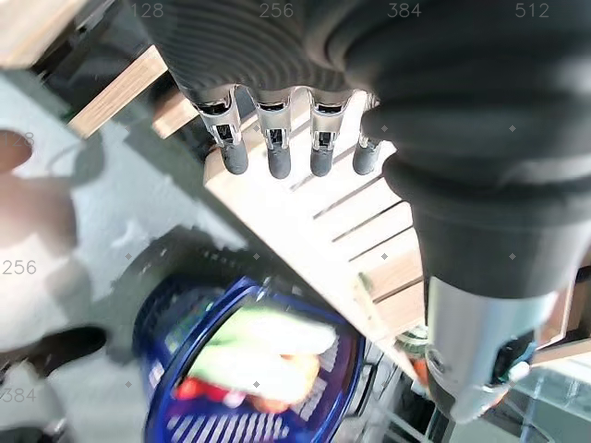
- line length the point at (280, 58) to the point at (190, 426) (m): 0.588
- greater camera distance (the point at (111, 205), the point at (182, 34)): point at (111, 205)
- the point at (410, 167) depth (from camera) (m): 0.068
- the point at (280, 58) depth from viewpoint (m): 0.079
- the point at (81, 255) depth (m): 0.559
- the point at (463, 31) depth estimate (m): 0.048
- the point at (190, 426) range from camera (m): 0.497
